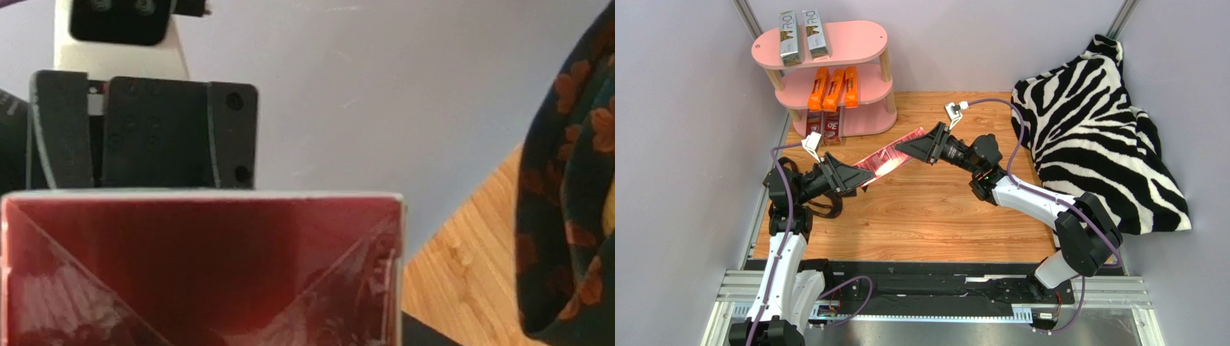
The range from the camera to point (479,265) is 64 cm.
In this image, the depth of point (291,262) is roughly 8 cm.
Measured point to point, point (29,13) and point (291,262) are 62 cm apart.
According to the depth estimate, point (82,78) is 28 cm from the camera.
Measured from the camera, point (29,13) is 63 cm away.
